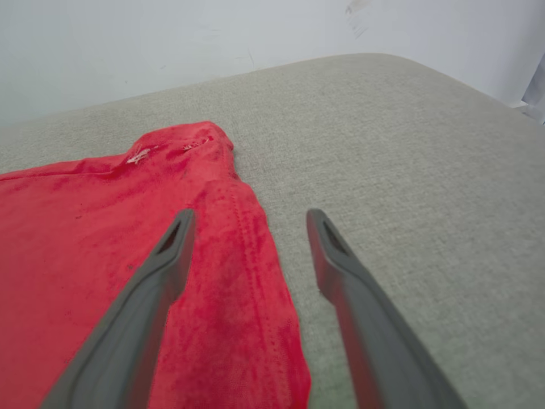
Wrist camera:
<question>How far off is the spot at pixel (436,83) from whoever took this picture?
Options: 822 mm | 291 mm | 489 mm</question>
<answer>291 mm</answer>
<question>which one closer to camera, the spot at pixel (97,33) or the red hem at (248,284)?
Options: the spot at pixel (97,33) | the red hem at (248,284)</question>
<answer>the red hem at (248,284)</answer>
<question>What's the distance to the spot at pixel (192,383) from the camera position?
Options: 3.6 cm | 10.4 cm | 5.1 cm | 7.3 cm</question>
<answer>10.4 cm</answer>
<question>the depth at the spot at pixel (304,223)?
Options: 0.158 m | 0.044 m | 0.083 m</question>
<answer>0.158 m</answer>
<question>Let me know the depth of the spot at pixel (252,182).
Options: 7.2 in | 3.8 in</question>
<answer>7.2 in</answer>
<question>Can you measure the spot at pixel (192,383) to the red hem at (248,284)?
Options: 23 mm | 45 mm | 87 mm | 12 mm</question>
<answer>45 mm</answer>
